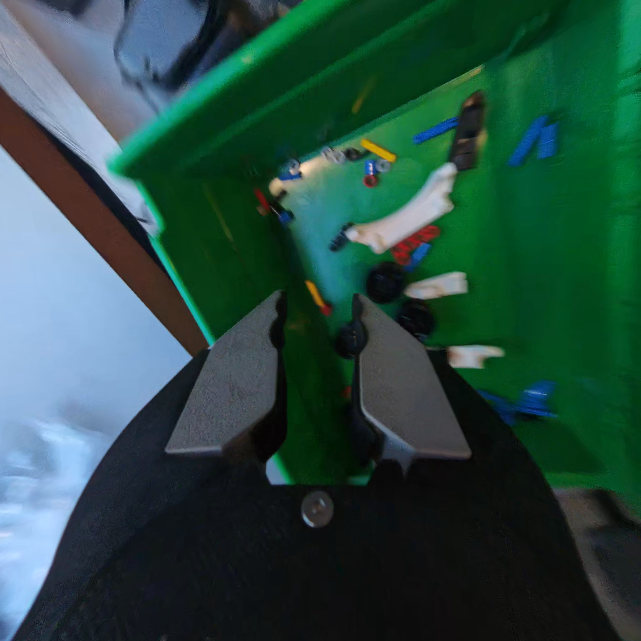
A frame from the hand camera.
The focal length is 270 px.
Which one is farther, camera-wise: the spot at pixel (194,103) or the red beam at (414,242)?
It would be the red beam at (414,242).

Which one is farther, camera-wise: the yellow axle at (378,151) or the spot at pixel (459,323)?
It would be the spot at pixel (459,323).

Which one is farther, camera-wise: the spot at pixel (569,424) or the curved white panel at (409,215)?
It would be the spot at pixel (569,424).

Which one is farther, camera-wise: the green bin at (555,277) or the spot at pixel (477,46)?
It would be the green bin at (555,277).

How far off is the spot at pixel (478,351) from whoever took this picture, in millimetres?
Approximately 208 millimetres.

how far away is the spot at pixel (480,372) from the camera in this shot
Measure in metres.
Maybe 0.226 metres.

